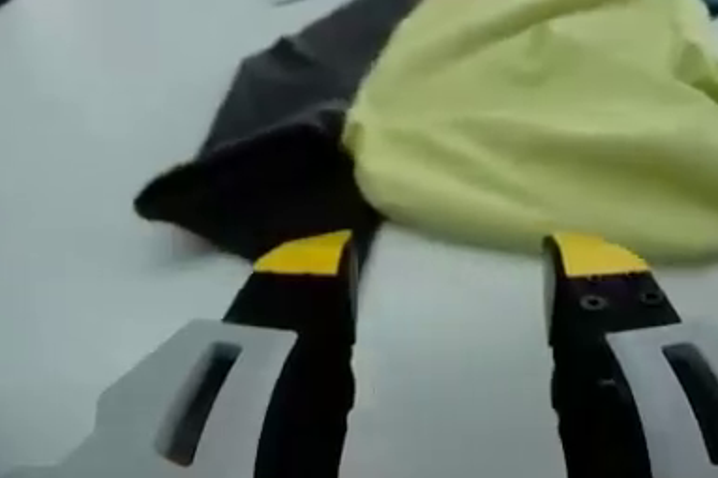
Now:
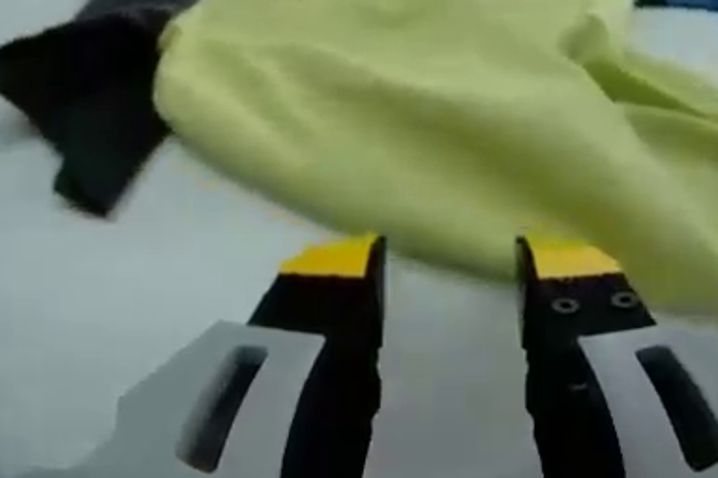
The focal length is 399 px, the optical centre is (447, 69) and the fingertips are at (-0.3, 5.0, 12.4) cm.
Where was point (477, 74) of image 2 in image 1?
[626, 112]
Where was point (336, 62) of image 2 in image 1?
[518, 127]
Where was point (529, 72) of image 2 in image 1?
[664, 102]
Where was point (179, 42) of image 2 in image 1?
[365, 137]
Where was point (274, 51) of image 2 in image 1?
[457, 127]
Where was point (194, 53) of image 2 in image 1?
[385, 144]
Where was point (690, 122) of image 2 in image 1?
out of view
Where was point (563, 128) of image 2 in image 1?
[708, 142]
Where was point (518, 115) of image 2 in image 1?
[678, 140]
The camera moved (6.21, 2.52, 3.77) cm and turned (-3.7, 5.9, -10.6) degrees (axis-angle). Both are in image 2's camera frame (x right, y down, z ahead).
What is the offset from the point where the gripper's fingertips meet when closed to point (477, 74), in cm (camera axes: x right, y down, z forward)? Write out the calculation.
In image 1: (626, 112)
Lens distortion: too large to triangulate
Depth ≈ 18.0 cm
Right of the camera = (x - centre x) × depth / focal length = (477 - 447) × 18.0 / 399 = 1.4 cm
Down from the camera = (y - centre y) × depth / focal length = (74 - 69) × 18.0 / 399 = 0.2 cm
From the fingertips = (right, down, depth) - fingertips = (1.4, 0.2, 18.0) - (-0.3, 5.0, 12.4) = (1.7, -4.8, 5.6) cm
If I closed now, would that point be between the fingertips? no
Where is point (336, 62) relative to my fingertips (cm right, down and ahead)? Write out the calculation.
In image 1: (518, 127)
Lens distortion: small
With the camera's turn undone = (518, 127) rotated by (3.7, -5.9, 10.6) degrees = (467, 109)
Disparity in x = 467 - 336 = 131 px
Pixels from centre = 467 - 447 = 20 px
Depth = (focal length × move right - pixels from centre × move ahead) / disparity = (399 × 6.21 - 20 × 3.77) / 131 = (2477.79 - 75.4) / 131 = 2402.39 / 131 = 18.3 cm
Right of the camera = (x - centre x) × depth / focal length = (336 - 447) × 18.3 / 399 = -5.1 cm
Down from the camera = (y - centre y) × depth / focal length = (62 - 69) × 18.3 / 399 = -0.3 cm
From the fingertips = (right, down, depth) - fingertips = (-5.1, -0.3, 18.3) - (-0.3, 5.0, 12.4) = (-4.8, -5.3, 5.9) cm
If I closed now, would that point be between the fingertips? no
